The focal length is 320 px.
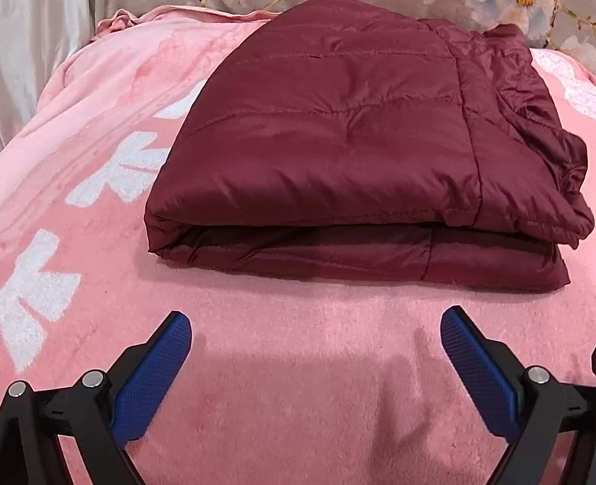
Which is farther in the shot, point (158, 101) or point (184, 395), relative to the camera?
point (158, 101)

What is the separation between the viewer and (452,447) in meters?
0.098

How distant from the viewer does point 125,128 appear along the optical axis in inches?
12.15

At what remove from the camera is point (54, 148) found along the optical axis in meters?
0.302

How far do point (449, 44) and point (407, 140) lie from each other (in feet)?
0.413

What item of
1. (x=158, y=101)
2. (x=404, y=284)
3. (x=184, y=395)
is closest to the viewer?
(x=184, y=395)

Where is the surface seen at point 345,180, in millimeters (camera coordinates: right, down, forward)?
(18, -23, 118)

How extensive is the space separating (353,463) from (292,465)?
2.4 cm

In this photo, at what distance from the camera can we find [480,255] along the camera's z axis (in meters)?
0.130

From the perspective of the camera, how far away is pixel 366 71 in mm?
149

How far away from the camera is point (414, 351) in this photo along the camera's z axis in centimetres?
13.0

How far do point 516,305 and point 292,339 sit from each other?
0.118 m

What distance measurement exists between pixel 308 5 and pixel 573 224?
10.74 inches

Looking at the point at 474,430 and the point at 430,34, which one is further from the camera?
the point at 430,34

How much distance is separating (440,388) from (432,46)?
200 millimetres

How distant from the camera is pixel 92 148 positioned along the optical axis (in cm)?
28.4

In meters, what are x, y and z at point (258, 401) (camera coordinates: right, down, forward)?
(-0.017, 0.067, 0.121)

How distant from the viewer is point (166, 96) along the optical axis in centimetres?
36.9

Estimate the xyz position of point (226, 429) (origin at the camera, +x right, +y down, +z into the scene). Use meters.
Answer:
(-0.030, 0.078, 0.112)

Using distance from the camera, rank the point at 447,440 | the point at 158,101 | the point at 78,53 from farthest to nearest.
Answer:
the point at 78,53
the point at 158,101
the point at 447,440

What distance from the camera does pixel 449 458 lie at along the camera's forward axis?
0.311ft

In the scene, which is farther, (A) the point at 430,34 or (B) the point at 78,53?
(B) the point at 78,53

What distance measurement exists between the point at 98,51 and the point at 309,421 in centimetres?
62.9
